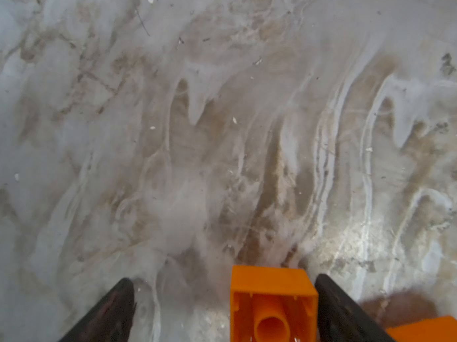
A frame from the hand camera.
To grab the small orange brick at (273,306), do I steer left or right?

Right.

